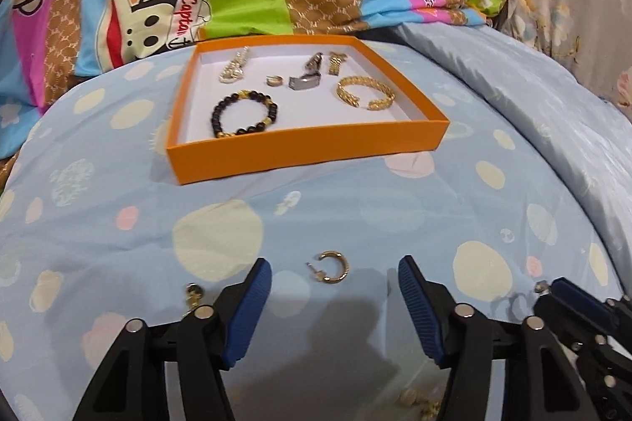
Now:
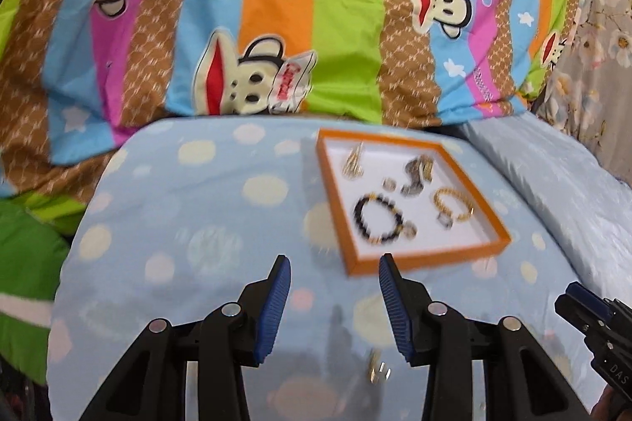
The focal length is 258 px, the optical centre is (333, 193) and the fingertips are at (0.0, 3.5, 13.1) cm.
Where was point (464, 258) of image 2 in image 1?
[370, 150]
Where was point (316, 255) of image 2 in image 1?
[156, 164]
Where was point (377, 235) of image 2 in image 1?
[231, 129]
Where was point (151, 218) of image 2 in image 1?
[38, 169]
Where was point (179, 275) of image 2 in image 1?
[44, 214]
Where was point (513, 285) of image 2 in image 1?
[464, 192]
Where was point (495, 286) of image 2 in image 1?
[430, 190]
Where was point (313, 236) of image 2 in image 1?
[159, 144]
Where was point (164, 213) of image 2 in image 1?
[48, 161]
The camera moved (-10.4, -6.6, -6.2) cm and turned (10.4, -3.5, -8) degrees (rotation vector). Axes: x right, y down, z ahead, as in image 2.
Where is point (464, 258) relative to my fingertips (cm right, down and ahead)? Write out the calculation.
Same point in image 1: (370, 150)
Lens distortion: too large to triangulate
Depth ≈ 24.4 cm
Right of the camera ≈ 14.0 cm
Down from the camera ≈ 7.0 cm
Offset = (right, down, depth) - fingertips = (14.0, 7.0, 24.4) - (0.0, 3.5, 13.1) = (14.0, 3.5, 11.3) cm
Would the fingertips close on that exact spot? no
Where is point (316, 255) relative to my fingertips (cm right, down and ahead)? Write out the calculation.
Same point in image 1: (156, 164)
Lens distortion: too large to triangulate
Depth ≈ 22.9 cm
Right of the camera ≈ -1.6 cm
Down from the camera ≈ 5.7 cm
Offset = (right, down, depth) - fingertips = (-1.6, 5.7, 22.9) - (0.0, 3.5, 13.1) = (-1.6, 2.2, 9.8) cm
Would the fingertips close on that exact spot? no
